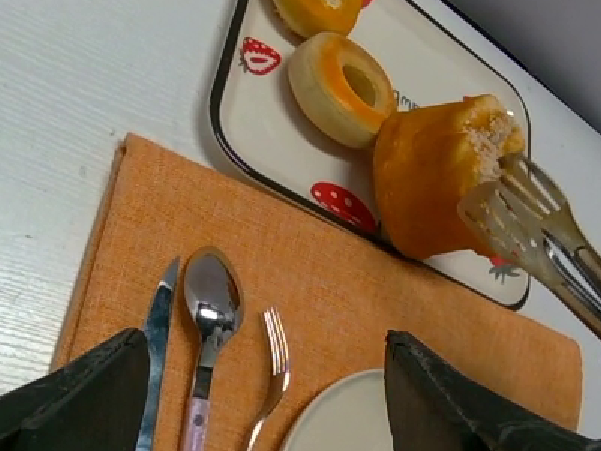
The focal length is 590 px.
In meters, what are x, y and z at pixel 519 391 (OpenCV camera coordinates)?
(0.192, 0.146, 0.508)

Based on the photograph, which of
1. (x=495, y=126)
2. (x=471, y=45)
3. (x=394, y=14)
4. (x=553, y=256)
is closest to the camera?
(x=553, y=256)

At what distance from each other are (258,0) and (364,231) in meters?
0.195

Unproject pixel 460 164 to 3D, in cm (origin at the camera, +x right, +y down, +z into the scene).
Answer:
(10.8, -4.1, 40.4)

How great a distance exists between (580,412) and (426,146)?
305 mm

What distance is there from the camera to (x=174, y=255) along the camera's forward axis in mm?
352

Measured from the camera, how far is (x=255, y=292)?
0.381 metres

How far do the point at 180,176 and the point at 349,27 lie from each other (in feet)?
0.678

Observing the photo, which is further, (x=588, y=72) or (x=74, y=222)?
(x=588, y=72)

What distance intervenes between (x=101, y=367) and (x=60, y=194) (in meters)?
0.244

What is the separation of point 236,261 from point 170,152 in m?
0.080

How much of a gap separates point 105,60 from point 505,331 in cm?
38.2

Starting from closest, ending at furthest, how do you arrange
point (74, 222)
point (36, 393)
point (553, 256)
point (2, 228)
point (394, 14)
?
point (36, 393)
point (2, 228)
point (74, 222)
point (553, 256)
point (394, 14)

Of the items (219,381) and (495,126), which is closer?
(219,381)

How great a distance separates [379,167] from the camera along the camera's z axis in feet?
1.447

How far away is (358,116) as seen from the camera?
44.3 centimetres

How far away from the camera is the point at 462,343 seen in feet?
1.570

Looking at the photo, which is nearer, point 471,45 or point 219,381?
point 219,381

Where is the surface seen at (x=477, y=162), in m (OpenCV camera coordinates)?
(0.118, -0.041, 0.401)

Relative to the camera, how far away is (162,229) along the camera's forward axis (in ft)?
1.146

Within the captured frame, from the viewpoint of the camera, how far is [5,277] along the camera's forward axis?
298 millimetres

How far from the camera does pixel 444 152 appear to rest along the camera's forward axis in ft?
1.354

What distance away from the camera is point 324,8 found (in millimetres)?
462
